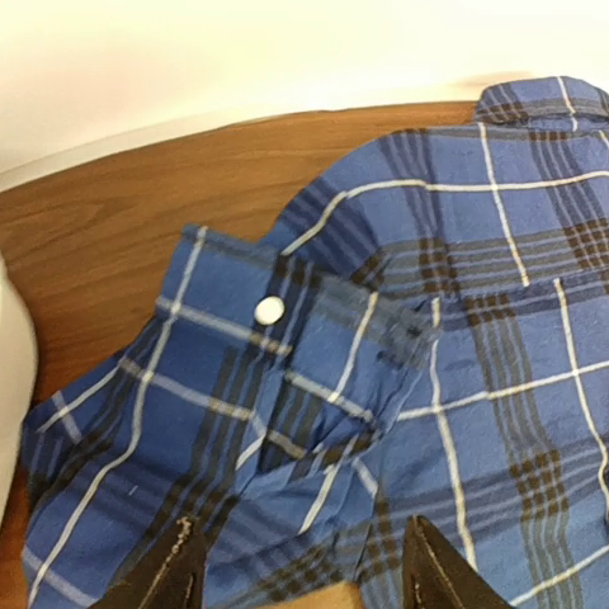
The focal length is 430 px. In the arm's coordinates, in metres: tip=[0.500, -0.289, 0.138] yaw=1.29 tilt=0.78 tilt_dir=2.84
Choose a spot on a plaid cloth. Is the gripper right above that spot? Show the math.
Plaid cloth: at (475, 364)
Spot straight below the gripper: (298, 504)
Error right in the image: about 0.100 m
Error up in the image: about 0.072 m
Image right, in the arm's axes = (cos(yaw), sin(yaw)) = (cos(1.29), sin(1.29)) = (0.277, 0.961)
Image up, in the arm's axes = (-sin(yaw), cos(yaw)) = (-0.961, 0.277)
Move = error right * image right + error up * image up = 0.100 * (0.277, 0.961) + 0.072 * (-0.961, 0.277) = (-0.041, 0.116) m
Goal = tip + move = (0.500, -0.289) + (-0.041, 0.116) = (0.459, -0.173) m
Length of the move = sqrt((-0.041)^2 + 0.116^2) = 0.123 m
Lined up (within 0.02 m)? 0.123 >= 0.02, so no
